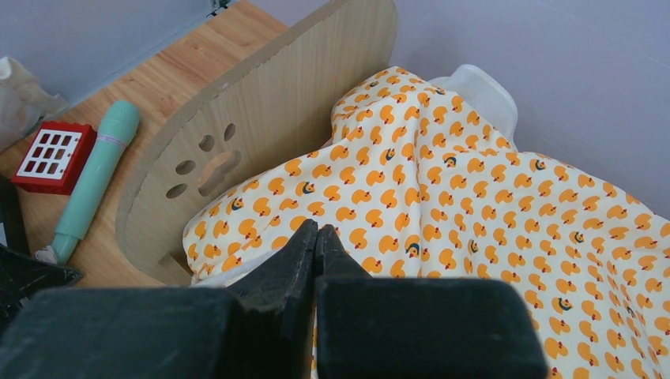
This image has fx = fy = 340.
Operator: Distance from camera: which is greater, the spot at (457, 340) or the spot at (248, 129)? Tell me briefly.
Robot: I think the spot at (248, 129).
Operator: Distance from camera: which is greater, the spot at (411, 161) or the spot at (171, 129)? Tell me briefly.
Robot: I think the spot at (411, 161).
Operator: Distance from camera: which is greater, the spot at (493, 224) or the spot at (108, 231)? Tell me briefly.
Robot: I think the spot at (108, 231).
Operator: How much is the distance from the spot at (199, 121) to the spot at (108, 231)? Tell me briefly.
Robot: approx 30.7 centimetres
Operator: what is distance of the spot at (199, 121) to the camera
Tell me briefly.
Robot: Maybe 23.6 centimetres.
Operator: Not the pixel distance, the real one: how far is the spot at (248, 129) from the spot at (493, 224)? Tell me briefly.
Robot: They're about 24.1 centimetres apart.
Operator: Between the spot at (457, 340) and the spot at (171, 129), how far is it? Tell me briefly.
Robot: It comes to 23.4 centimetres.
